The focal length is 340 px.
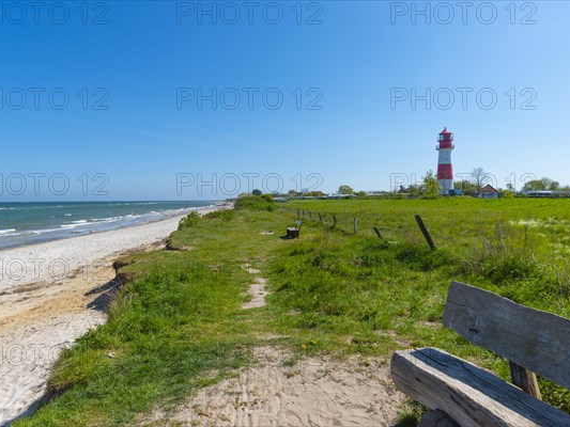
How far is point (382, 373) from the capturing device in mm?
4586

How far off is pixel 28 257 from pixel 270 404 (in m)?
23.5

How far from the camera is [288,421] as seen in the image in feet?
12.5

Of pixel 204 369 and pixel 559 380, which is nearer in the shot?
pixel 559 380

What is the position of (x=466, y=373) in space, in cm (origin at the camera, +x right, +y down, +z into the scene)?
(145, 128, 277)

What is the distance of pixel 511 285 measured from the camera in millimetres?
7466

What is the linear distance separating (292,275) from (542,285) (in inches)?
237

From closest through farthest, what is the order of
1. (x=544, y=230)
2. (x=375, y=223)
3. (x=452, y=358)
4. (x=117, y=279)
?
(x=452, y=358) → (x=117, y=279) → (x=544, y=230) → (x=375, y=223)

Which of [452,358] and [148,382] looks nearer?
[452,358]

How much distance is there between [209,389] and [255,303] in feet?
13.3

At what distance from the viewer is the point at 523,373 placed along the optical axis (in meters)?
2.69

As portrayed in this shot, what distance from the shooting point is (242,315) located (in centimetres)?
761

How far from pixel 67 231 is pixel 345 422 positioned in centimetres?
4374

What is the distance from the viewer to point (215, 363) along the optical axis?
5174mm

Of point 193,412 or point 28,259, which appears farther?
point 28,259

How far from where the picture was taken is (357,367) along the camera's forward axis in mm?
4759

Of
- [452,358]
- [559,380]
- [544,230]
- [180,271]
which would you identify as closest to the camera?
[559,380]

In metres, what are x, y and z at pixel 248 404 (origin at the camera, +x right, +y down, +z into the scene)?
(-0.44, 2.29, 4.13)

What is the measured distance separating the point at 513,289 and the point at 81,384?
8.08 metres

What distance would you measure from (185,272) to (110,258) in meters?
12.4

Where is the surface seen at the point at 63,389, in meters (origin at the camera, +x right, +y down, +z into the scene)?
(-3.37, 2.68, 5.20)

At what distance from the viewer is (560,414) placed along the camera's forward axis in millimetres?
2140

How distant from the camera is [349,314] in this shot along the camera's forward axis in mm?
6977
